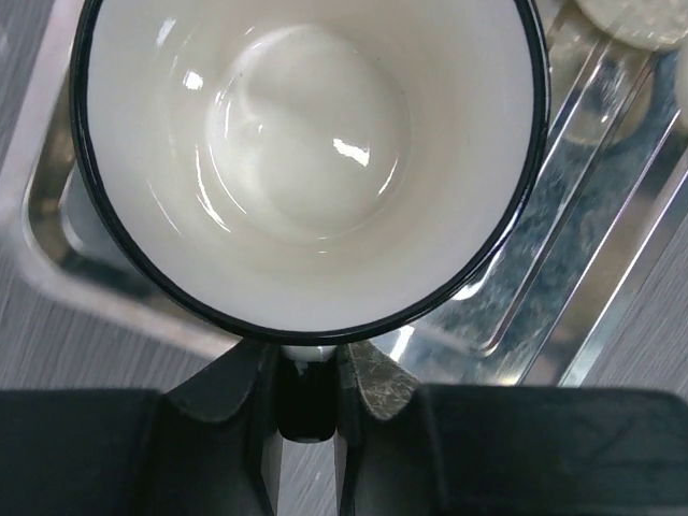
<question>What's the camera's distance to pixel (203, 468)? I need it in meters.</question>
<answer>0.049 meters</answer>
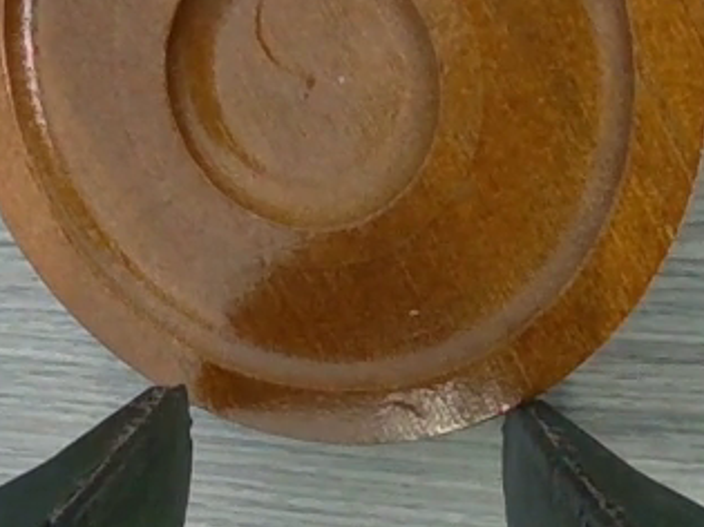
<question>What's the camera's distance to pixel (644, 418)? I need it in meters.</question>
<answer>0.144 meters</answer>
